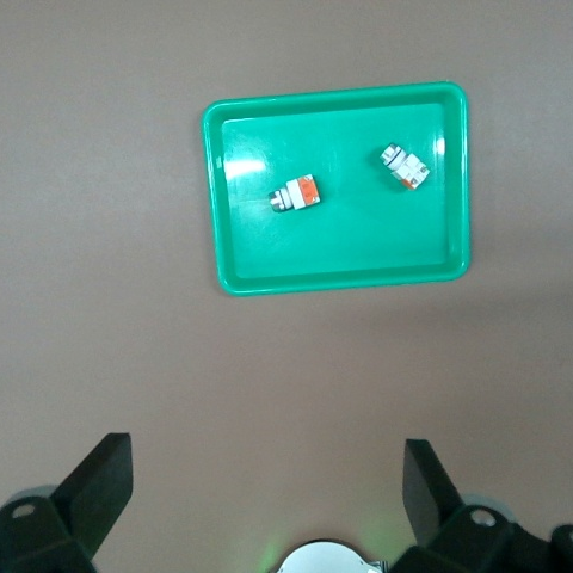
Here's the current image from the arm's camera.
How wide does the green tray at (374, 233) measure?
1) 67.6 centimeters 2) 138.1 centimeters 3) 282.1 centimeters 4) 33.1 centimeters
4
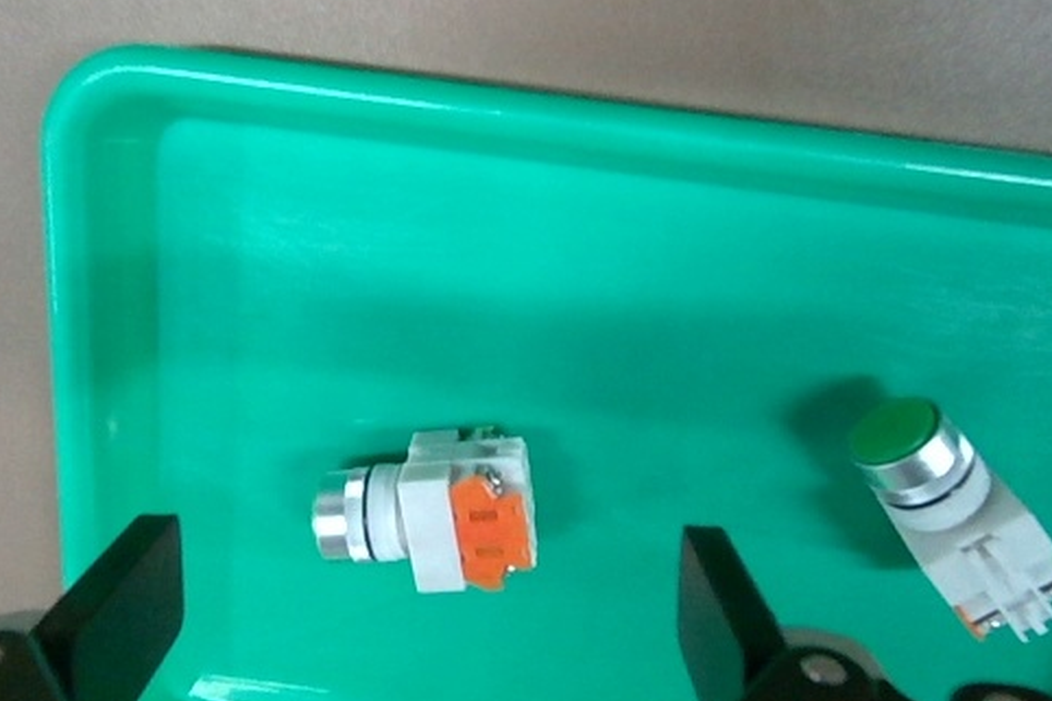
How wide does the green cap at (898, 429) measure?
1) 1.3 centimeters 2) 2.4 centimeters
2
